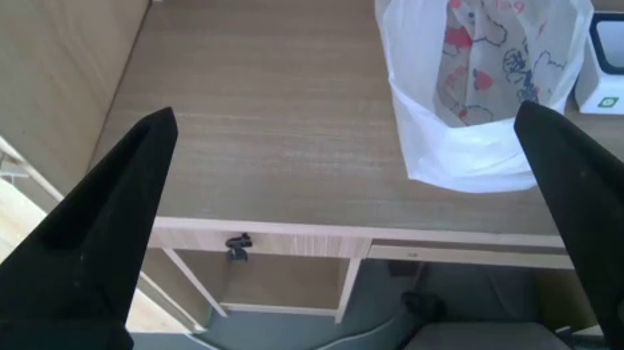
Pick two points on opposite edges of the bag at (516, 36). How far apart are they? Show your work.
True size ≈ 20.2 cm
Opposite edges: (386, 61), (589, 23)
Size in the image = √((589 − 386)² + (61 − 23)²) = 207 px
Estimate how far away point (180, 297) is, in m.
0.798
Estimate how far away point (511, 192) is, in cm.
45.4
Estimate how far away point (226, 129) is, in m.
0.497
